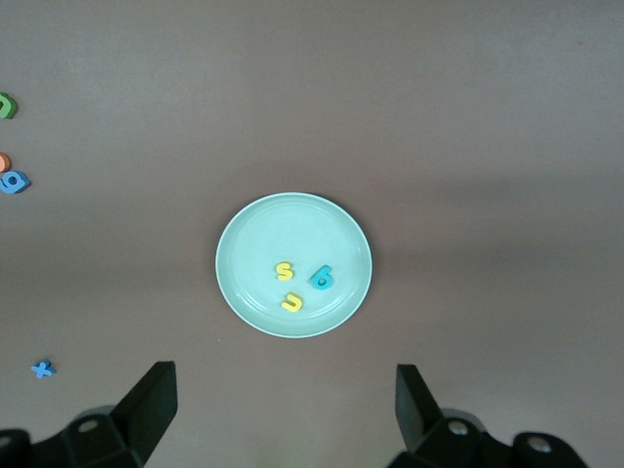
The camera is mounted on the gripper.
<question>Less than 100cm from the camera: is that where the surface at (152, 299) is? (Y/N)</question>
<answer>Y</answer>
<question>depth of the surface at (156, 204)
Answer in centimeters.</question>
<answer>48.2cm</answer>
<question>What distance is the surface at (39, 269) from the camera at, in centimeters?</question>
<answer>51.3cm</answer>
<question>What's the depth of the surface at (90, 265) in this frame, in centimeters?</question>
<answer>50.9cm</answer>
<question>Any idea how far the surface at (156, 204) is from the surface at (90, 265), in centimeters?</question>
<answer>13.4cm</answer>
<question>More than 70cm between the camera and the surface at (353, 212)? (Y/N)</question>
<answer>N</answer>
